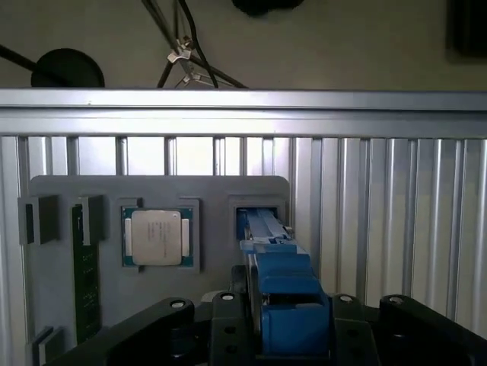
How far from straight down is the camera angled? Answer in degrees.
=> 3
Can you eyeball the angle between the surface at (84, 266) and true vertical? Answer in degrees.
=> 10
